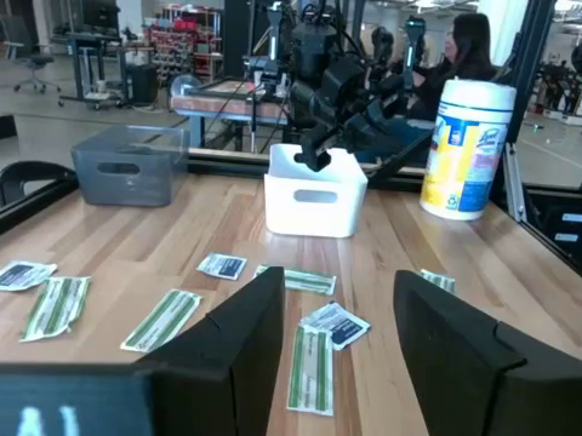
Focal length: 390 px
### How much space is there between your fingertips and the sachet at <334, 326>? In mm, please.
272

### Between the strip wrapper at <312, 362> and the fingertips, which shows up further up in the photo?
the fingertips

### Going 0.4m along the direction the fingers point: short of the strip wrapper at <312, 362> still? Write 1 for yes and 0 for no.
0

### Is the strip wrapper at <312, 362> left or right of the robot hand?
left

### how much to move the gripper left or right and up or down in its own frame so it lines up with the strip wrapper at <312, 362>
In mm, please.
11 to the left and 165 down

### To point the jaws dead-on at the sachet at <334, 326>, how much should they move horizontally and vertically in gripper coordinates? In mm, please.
10 to the right and 163 down

